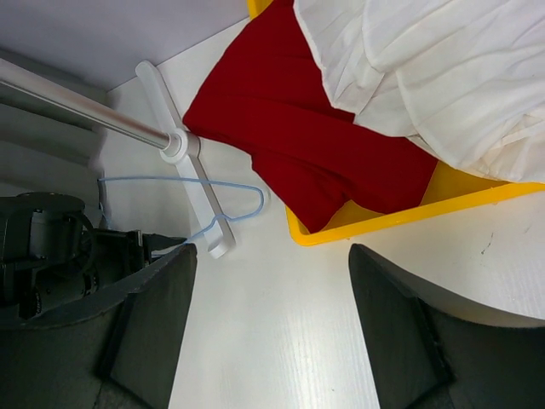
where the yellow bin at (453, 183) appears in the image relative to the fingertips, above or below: Above.
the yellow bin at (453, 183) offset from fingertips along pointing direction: 16.0 centimeters.
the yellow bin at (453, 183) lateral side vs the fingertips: Right.
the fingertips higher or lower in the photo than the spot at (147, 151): Lower.
